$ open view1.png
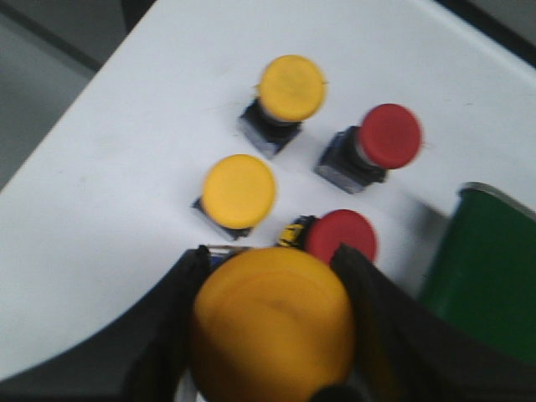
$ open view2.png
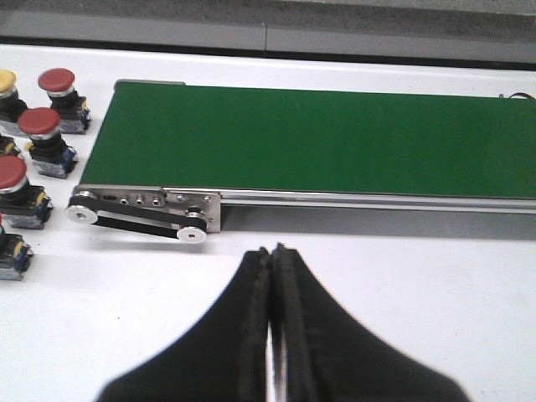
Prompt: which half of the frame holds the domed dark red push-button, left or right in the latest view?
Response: Left.

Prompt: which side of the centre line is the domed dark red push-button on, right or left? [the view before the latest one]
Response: Right.

